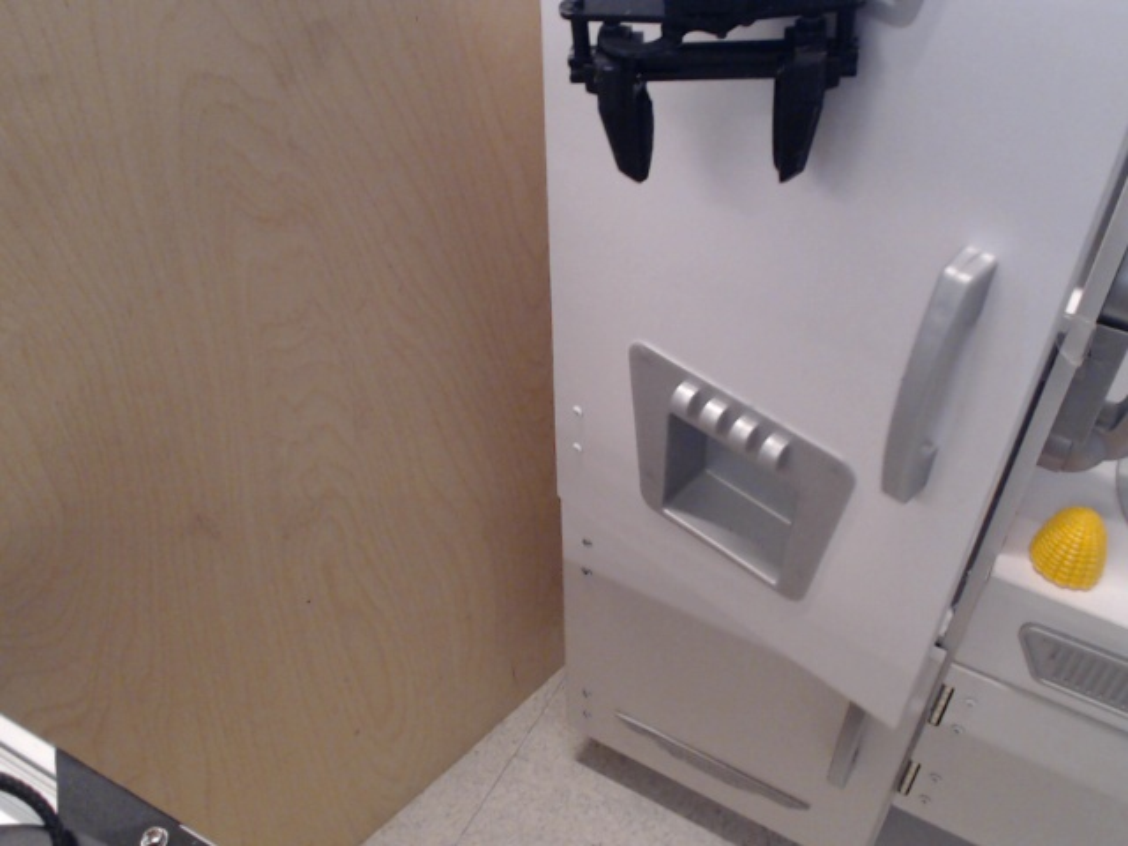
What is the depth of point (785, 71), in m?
0.364
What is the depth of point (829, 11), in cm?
35.3
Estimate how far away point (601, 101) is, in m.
0.383
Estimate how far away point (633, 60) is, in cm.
37.7
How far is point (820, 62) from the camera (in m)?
0.360
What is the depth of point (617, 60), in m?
0.373
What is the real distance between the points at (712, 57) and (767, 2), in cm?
2.6
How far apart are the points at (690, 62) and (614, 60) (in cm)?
2.7
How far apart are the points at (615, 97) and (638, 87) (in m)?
0.012
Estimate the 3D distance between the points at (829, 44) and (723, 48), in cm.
3.6
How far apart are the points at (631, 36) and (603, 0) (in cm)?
2.1
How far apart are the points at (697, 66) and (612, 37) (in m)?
0.031
